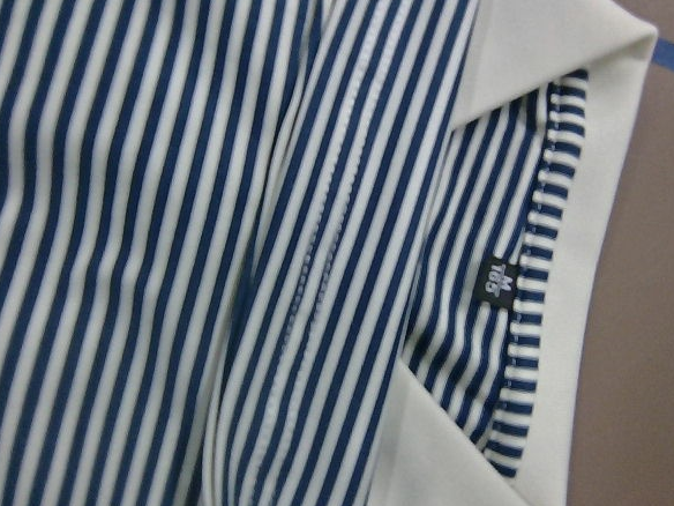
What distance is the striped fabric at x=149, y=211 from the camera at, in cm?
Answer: roughly 13 cm
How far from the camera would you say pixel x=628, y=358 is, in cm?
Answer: roughly 18 cm
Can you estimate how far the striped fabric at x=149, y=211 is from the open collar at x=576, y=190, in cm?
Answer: roughly 12 cm
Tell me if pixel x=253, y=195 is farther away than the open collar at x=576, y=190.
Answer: no
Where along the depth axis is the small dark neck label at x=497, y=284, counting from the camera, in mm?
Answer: roughly 159 mm
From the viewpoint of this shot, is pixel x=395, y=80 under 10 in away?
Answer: yes
